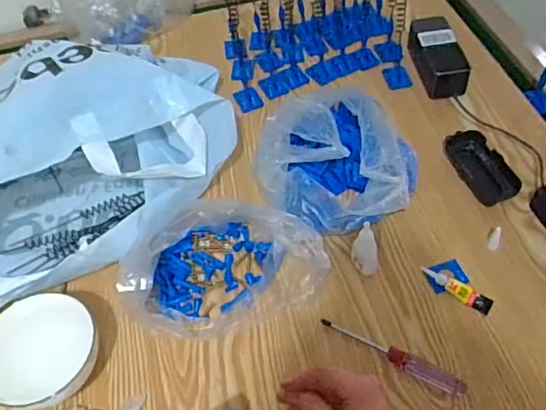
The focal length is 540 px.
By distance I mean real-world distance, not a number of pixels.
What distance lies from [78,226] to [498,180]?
518 millimetres

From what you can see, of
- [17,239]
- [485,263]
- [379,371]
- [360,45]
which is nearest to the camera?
[379,371]

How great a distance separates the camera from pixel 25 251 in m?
0.664

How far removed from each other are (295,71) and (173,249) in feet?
1.138

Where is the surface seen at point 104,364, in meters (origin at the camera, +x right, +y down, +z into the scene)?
(-0.175, 0.165, 0.573)

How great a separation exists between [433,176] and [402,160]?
0.074 metres

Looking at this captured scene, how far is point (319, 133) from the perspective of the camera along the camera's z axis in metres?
0.655

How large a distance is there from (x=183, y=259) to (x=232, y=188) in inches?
4.80

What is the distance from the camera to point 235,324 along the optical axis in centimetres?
58.5

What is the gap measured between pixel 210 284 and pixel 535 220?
384 millimetres

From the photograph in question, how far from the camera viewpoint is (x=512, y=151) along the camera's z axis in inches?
27.18

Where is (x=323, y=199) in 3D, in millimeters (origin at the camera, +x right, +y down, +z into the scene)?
(58, -7, 625)

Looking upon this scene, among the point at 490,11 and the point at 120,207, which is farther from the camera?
the point at 490,11

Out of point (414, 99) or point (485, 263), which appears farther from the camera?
point (414, 99)

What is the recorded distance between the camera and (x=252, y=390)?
1.782 feet

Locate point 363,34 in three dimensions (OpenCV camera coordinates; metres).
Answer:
(0.143, -0.268, 0.847)

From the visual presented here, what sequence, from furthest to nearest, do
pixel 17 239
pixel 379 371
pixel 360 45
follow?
pixel 360 45 → pixel 17 239 → pixel 379 371

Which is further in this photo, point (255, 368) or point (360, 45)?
point (360, 45)

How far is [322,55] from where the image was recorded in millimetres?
818

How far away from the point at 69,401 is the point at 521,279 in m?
0.481

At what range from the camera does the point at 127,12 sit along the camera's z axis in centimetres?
87.9

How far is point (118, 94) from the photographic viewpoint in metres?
0.638

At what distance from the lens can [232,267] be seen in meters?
0.629
